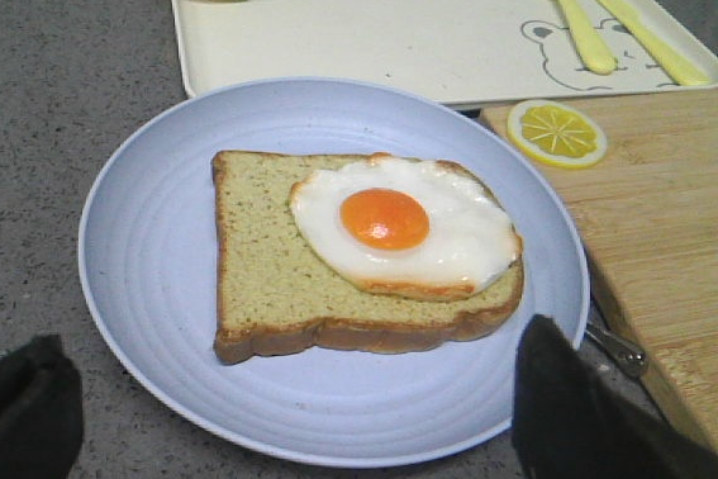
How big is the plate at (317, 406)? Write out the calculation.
Real size ≈ 21.3 cm
Opposite edges: (79, 248), (588, 297)
Size in pixels = √((588 - 79)² + (297 - 248)²) = 511 px
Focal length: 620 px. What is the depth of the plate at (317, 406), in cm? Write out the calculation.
Depth = focal length · real size / size in pixels = 620 · 21.3 / 511 = 25.8 cm
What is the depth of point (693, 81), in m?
0.43
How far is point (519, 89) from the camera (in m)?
0.42
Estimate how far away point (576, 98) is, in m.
0.40
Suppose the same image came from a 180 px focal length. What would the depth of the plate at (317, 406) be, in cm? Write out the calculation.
Depth = focal length · real size / size in pixels = 180 · 21.3 / 511 = 7.5 cm
